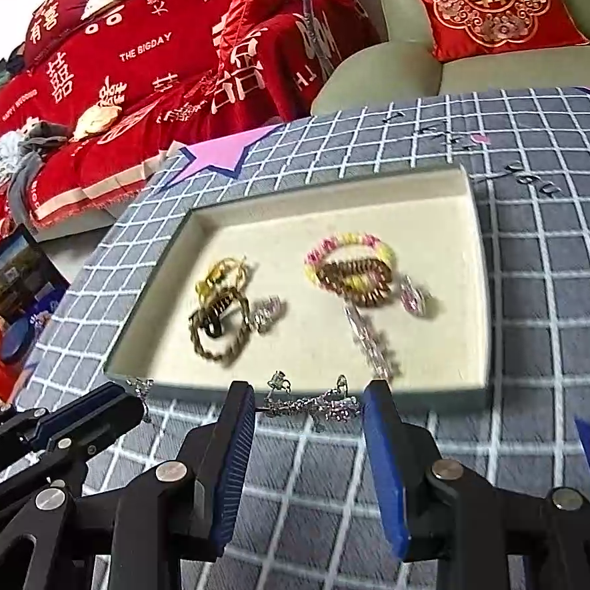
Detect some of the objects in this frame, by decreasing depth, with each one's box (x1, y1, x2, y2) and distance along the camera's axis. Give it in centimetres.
gold bracelet: [195, 257, 248, 305], 37.4 cm
pink yellow beaded bracelet: [305, 233, 395, 287], 34.0 cm
white shallow tray: [105, 165, 493, 411], 33.8 cm
brown beaded bracelet: [189, 287, 251, 364], 33.0 cm
brown beaded bracelet: [315, 257, 393, 307], 30.3 cm
silver hair clip: [344, 303, 395, 382], 27.1 cm

